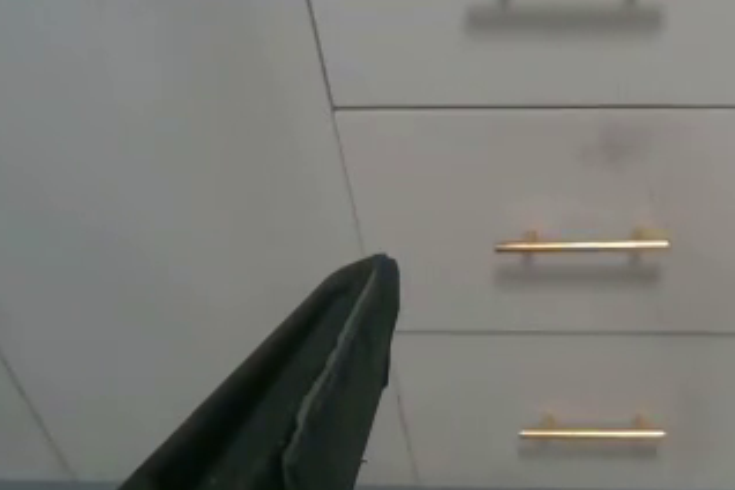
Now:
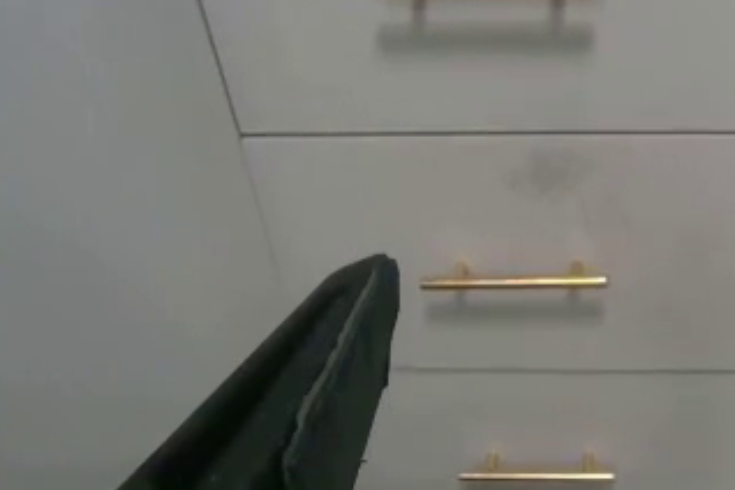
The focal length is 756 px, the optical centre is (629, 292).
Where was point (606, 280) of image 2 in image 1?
[668, 244]
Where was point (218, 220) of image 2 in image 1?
[307, 188]
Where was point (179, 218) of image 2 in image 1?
[271, 185]
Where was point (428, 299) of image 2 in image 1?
[497, 262]
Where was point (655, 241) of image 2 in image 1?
[711, 210]
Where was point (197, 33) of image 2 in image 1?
[304, 12]
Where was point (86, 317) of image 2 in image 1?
[174, 281]
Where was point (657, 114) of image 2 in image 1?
[719, 90]
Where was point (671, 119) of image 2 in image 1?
[731, 94]
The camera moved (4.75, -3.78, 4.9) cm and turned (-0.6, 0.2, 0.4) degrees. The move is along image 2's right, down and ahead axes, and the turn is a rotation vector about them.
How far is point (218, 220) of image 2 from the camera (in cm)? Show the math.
Same point in image 1: (307, 188)
Lens distortion: small
With the camera's turn undone = (307, 188) rotated by (0.6, -0.2, -0.4) degrees = (303, 182)
Disparity in x = 303 - 218 = 85 px
Pixels from centre = 303 - 629 = -326 px
Depth = (focal length * move right - pixels from centre * move ahead) / disparity = (756 * 4.75 - (-326) * 4.9) / 85 = (3591 - (-1597.4)) / 85 = 5188.4 / 85 = 61.0 cm
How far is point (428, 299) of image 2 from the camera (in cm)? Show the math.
Same point in image 1: (497, 262)
Lens distortion: small
With the camera's turn undone = (497, 262) rotated by (0.6, -0.2, -0.4) degrees = (494, 255)
Disparity in x = 494 - 428 = 66 px
Pixels from centre = 494 - 629 = -135 px
Depth = (focal length * move right - pixels from centre * move ahead) / disparity = (756 * 4.75 - (-135) * 4.9) / 66 = (3591 - (-661.5)) / 66 = 4252.5 / 66 = 64.4 cm
